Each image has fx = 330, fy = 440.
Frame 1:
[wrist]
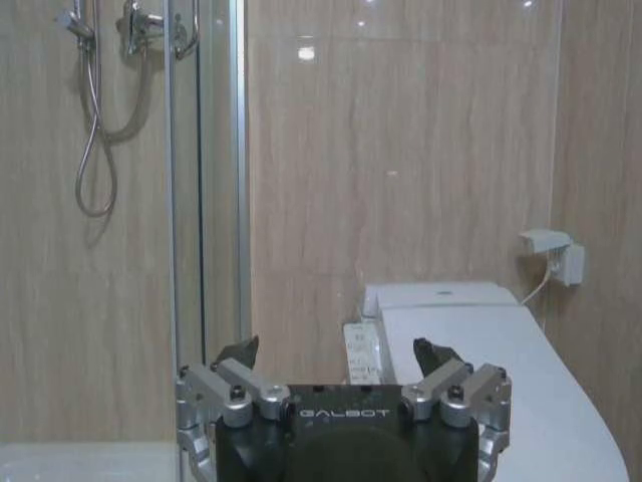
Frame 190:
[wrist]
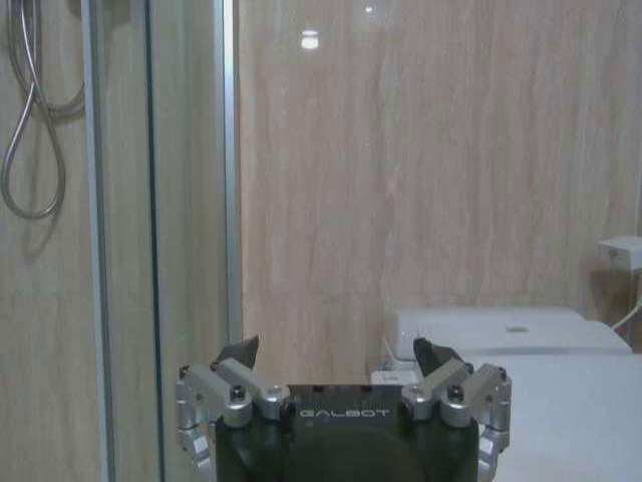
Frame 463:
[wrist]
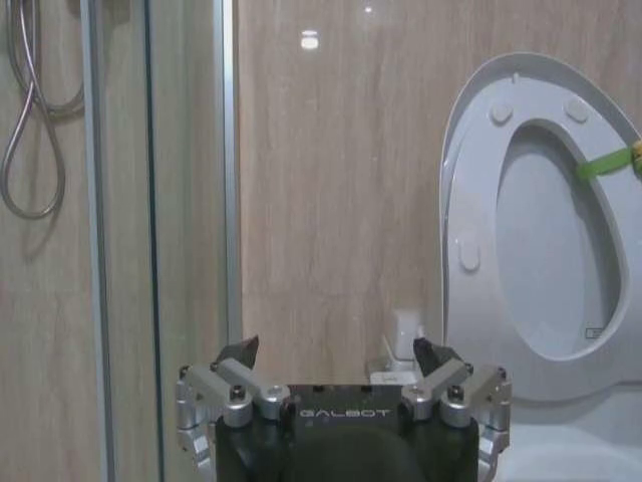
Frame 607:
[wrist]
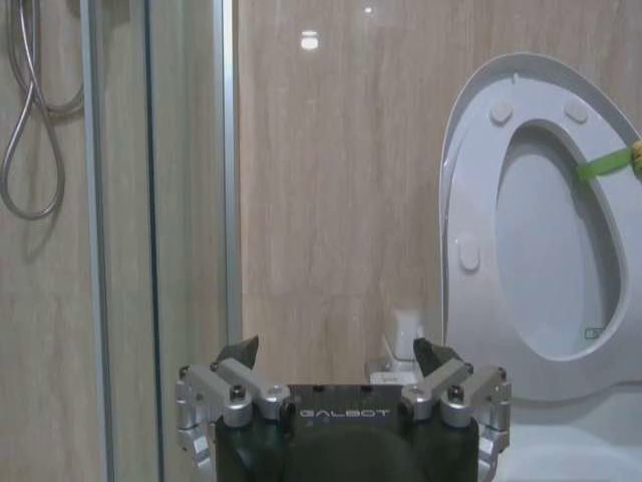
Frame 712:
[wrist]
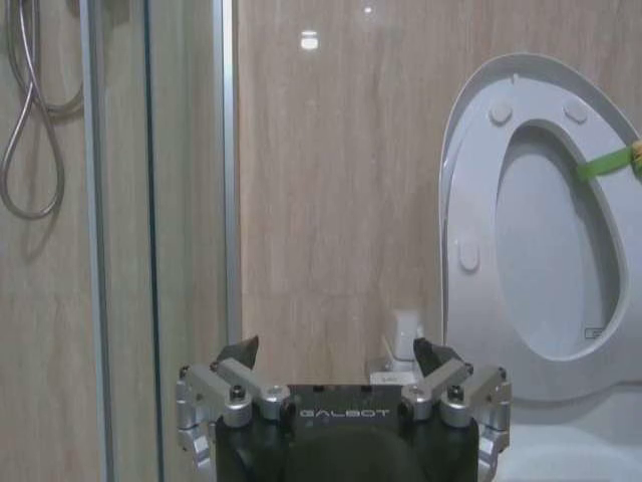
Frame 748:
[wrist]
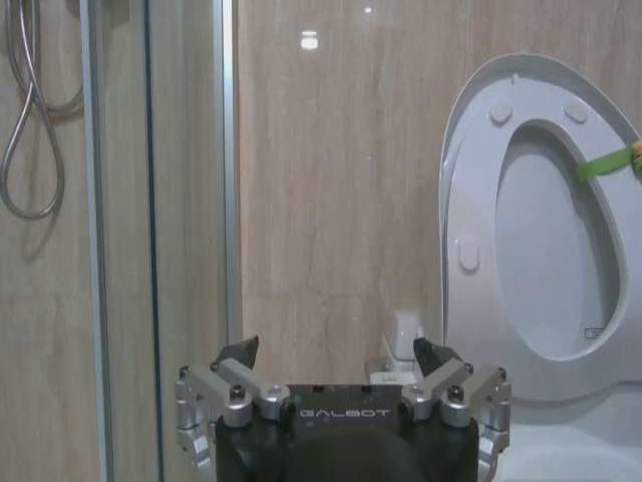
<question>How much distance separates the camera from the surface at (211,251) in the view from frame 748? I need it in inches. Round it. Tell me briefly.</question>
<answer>About 29 inches.</answer>
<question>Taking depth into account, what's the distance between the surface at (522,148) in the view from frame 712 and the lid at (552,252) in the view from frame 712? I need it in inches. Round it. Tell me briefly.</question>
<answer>roughly 6 inches</answer>
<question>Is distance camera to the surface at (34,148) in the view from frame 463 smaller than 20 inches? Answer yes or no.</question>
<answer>No.</answer>
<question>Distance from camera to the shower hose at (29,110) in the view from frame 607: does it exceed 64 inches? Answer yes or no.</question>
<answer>No.</answer>
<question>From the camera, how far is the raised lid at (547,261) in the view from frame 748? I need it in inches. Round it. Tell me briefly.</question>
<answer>Roughly 23 inches from the viewpoint.</answer>
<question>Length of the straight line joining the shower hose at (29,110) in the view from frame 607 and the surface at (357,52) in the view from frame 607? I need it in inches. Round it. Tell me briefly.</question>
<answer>Straight line: 31 inches.</answer>
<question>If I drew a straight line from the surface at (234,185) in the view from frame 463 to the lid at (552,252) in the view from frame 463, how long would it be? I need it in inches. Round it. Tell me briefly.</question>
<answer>roughly 26 inches</answer>
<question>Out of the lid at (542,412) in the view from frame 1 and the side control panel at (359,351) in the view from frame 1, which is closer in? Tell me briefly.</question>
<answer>Pretty sure it's the lid.</answer>
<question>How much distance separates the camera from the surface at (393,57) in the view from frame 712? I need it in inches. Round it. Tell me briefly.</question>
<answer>About 32 inches from the camera.</answer>
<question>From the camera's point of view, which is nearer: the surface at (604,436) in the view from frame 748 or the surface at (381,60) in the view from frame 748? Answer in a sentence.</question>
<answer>The surface at (604,436) in the view from frame 748 is the nearer one.</answer>
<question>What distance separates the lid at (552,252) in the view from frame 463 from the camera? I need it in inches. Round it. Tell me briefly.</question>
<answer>23 inches, roughly.</answer>
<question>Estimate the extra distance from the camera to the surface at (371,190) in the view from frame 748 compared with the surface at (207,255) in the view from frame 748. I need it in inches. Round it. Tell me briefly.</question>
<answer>Estimated 4 inches.</answer>
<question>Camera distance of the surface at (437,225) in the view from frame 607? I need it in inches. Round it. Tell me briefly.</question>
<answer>21 inches, roughly.</answer>
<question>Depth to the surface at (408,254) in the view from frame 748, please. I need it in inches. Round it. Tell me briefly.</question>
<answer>It's 33 inches away.</answer>
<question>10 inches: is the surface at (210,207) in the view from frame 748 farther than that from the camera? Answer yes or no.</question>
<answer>Yes.</answer>
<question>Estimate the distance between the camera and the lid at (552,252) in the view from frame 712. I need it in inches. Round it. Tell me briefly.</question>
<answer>Looks like 23 inches.</answer>
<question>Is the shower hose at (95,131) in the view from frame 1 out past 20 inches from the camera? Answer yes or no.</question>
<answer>Yes.</answer>
